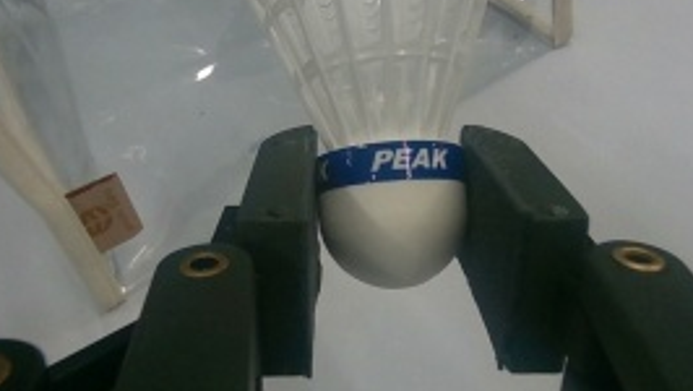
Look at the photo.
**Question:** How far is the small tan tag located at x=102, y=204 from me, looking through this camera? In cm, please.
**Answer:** 18.9cm from the camera.

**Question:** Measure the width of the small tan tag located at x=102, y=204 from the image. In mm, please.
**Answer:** About 16mm across.

